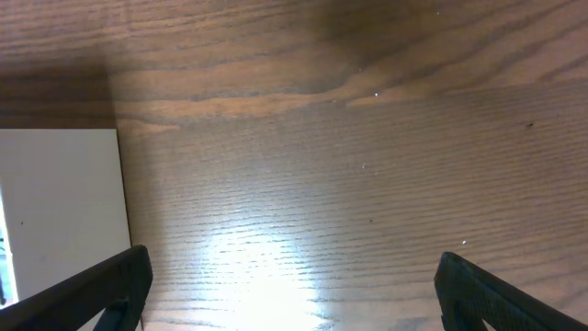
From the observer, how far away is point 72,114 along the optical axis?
0.254 metres

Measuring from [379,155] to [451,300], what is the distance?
0.157 m

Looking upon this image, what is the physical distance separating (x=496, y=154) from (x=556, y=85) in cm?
6.4

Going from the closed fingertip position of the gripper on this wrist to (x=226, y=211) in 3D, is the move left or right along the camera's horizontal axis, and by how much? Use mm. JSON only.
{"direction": "left", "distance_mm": 54}

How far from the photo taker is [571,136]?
0.724ft

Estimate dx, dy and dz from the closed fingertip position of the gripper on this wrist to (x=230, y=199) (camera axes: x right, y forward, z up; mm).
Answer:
(-51, 154, 6)

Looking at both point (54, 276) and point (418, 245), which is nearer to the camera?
point (54, 276)

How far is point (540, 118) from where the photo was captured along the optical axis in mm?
221

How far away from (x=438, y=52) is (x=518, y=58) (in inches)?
2.27

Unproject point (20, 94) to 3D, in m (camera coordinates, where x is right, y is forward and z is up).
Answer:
(-0.234, 0.256, 0.061)

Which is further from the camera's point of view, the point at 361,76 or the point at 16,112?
the point at 16,112

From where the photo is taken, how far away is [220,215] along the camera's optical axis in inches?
9.90

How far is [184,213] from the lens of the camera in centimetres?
25.4

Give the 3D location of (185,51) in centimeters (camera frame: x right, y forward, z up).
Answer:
(-8.6, 23.9, 9.1)

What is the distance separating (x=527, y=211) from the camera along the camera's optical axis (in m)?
0.229

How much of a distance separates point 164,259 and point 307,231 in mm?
128

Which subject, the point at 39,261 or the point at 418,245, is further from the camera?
the point at 418,245

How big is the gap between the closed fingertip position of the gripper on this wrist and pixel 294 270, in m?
0.165

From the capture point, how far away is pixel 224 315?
26.1 centimetres

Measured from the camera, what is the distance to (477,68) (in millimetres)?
221

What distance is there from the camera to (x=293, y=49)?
0.232 metres

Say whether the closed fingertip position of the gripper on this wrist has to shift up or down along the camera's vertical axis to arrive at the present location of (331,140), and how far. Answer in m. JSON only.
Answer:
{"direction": "up", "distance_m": 0.054}

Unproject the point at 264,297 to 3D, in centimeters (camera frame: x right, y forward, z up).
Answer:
(-2.3, 25.6, -11.5)

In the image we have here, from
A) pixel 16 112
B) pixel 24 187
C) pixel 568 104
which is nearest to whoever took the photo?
pixel 24 187

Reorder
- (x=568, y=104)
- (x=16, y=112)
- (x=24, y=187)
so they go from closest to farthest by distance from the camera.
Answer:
(x=24, y=187)
(x=568, y=104)
(x=16, y=112)

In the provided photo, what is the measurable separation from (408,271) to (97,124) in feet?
0.945

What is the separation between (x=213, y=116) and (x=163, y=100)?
0.045 metres
